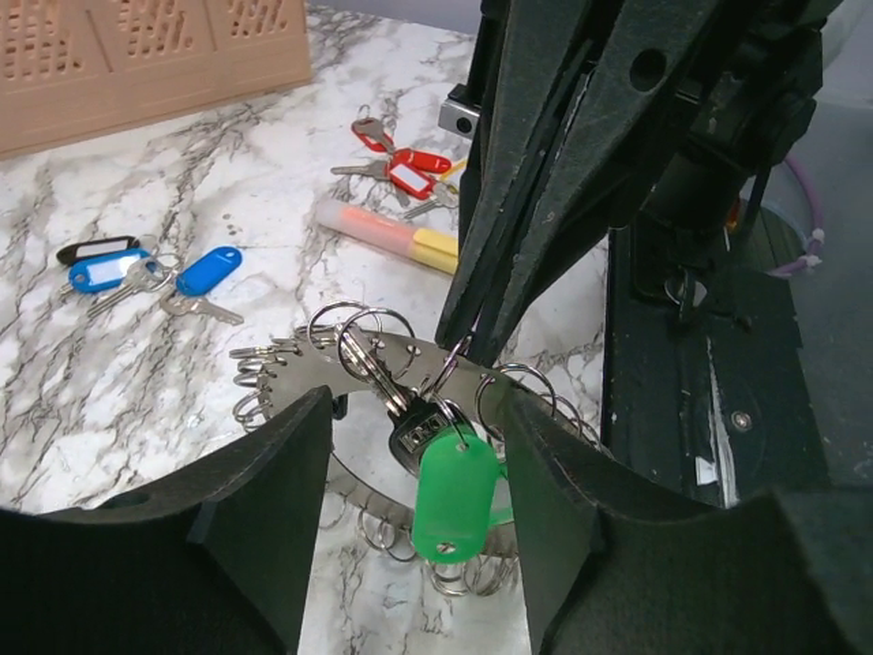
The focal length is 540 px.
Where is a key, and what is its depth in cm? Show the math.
Location: (173, 303)
Edges: (160, 300), (243, 317)
Span in the image = sqrt((243 - 160)^2 + (317 - 300)^2) = 85 px
True span: about 5.3 cm
Distance from the camera = focal length * true span / span in the image = 540 * 5.3 / 85 = 33.7 cm
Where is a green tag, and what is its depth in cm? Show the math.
Location: (459, 476)
Edges: (417, 490), (491, 499)
Span in the image = sqrt((491 - 417)^2 + (499 - 490)^2) = 75 px
True span: about 2.2 cm
Distance from the camera = focal length * true span / span in the image = 540 * 2.2 / 75 = 15.8 cm
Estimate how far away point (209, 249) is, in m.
0.359
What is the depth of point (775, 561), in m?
0.034
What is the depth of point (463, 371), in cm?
15.4
